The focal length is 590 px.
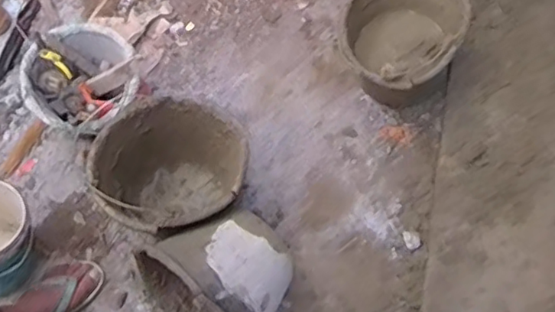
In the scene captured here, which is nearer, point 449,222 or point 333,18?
point 449,222

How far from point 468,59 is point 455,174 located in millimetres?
309

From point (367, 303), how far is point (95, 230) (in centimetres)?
62.3

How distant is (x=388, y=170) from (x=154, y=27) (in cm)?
68.1

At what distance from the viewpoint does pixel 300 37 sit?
4.958 ft

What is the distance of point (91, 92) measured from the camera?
4.237 feet

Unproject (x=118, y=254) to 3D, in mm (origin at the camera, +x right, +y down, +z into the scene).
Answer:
(-350, 217, 1299)

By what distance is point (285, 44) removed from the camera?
4.923 feet

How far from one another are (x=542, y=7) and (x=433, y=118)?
0.390 m

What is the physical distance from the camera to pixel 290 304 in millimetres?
1257

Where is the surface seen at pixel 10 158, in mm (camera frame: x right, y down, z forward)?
(-629, 6, 1386)

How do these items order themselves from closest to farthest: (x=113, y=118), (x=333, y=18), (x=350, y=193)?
(x=113, y=118) → (x=350, y=193) → (x=333, y=18)

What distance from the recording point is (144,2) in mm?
1506

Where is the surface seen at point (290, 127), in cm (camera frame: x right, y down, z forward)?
(3.2, -6.9, 141.4)

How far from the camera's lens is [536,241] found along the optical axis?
1261 millimetres

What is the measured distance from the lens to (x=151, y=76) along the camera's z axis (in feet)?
4.763

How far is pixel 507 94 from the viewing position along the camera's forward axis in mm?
1369

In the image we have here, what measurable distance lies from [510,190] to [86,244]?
940 millimetres

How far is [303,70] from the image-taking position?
1464 mm

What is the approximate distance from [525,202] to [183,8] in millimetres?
948

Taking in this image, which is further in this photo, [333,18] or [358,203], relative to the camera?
[333,18]

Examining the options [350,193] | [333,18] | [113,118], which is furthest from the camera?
[333,18]
